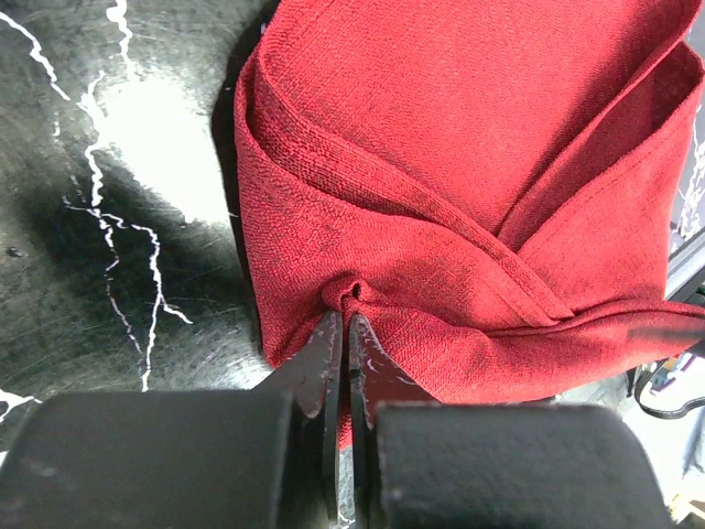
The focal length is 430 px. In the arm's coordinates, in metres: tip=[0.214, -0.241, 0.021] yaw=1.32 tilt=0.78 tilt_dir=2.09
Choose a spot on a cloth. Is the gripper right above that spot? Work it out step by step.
Cloth: pixel (458, 168)
Going straight down, the gripper lands at: (348, 324)
Offset right in the image ≈ 0.062 m
Offset up in the image ≈ 0.049 m
Image right, in the arm's axes = (cos(yaw), sin(yaw)) = (cos(1.32), sin(1.32)) = (0.248, 0.969)
Image up, in the arm's axes = (-sin(yaw), cos(yaw)) = (-0.969, 0.248)
Move = offset right * image right + offset up * image up = 0.062 * (0.248, 0.969) + 0.049 * (-0.969, 0.248) = (-0.032, 0.072) m
Target = tip + move = (0.214, -0.241) + (-0.032, 0.072) = (0.182, -0.169) m
Length of the move = sqrt((-0.032)^2 + 0.072^2) = 0.079 m
Lined up (within 0.02 m)? 0.079 >= 0.02, so no
